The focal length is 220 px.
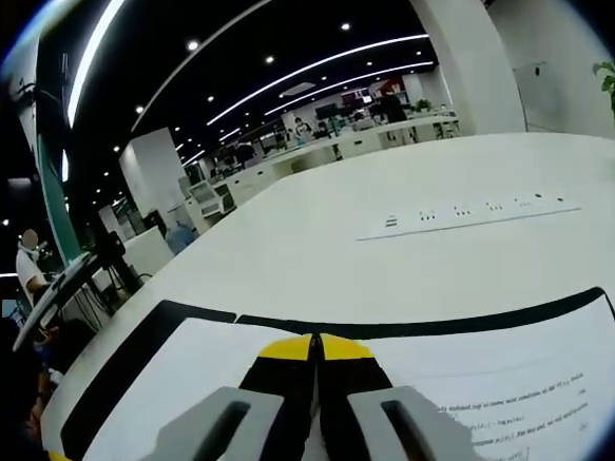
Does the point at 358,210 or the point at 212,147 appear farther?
the point at 212,147

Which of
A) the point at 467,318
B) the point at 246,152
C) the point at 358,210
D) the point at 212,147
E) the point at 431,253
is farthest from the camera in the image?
the point at 212,147

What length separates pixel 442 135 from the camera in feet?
11.548

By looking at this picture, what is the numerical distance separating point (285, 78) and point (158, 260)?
179.69 inches

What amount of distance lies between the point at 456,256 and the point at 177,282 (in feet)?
1.262

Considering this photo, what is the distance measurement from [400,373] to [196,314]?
212 mm

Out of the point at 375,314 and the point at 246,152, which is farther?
the point at 246,152

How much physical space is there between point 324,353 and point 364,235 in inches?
6.68

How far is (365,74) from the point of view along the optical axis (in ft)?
16.162

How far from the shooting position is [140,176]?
11.038 feet

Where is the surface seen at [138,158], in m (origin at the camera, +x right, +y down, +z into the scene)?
(-3.323, -1.454, 3.289)

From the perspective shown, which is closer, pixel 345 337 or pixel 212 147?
pixel 345 337

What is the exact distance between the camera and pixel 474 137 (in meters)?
0.533

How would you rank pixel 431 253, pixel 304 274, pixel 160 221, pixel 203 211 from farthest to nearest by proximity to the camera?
pixel 160 221, pixel 203 211, pixel 304 274, pixel 431 253

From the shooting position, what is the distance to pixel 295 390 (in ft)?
0.203

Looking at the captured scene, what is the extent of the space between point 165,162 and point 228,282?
4822 mm

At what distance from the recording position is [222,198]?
2862mm

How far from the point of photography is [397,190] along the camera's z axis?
0.330m

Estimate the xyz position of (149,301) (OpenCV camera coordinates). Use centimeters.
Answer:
(-27.2, 11.7, 29.7)

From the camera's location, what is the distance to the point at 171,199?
12.687 ft

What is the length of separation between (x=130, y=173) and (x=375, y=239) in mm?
5050

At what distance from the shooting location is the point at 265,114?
17.753 ft

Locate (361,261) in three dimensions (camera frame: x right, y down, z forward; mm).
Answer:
(50, 28, 200)
